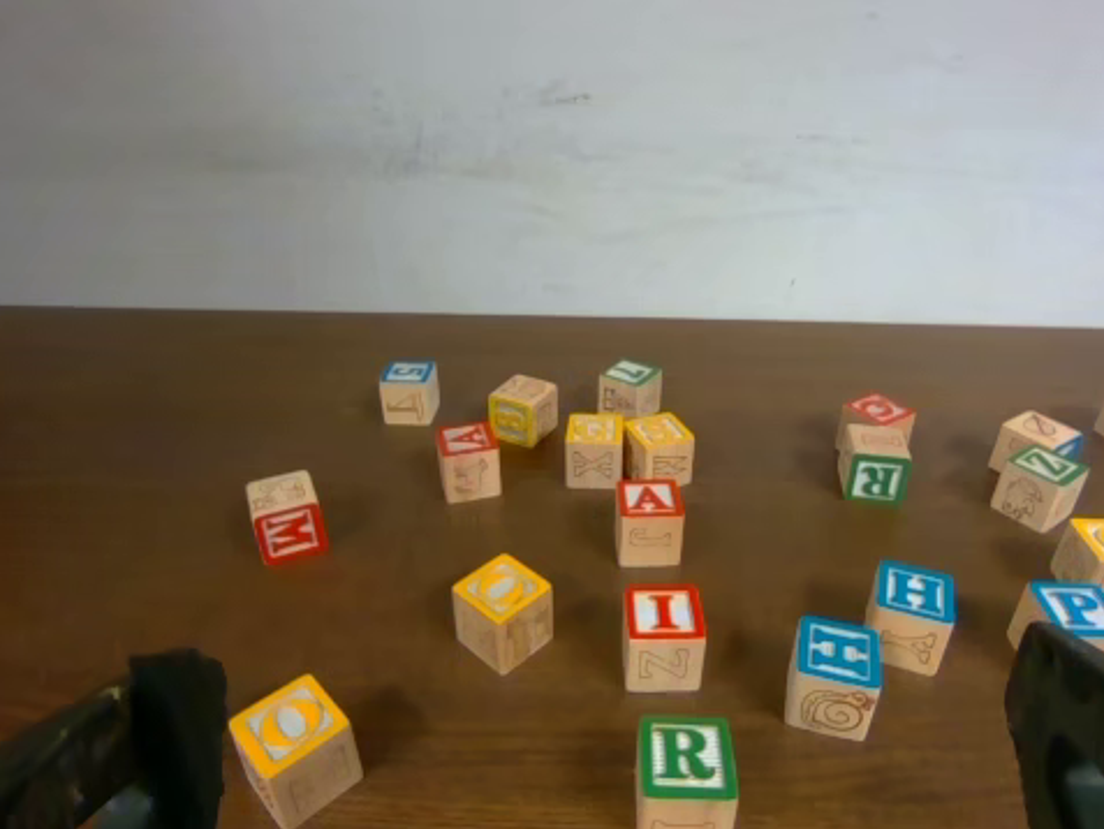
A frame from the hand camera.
Want the red-marked cube near (292, 536) farther from the image centre? Push it from which side, left or right?
(A) right (B) left
A
To make the centring error on the red-marked cube near (292, 536) worse, should the camera be rotated left or right?
(A) left (B) right
B
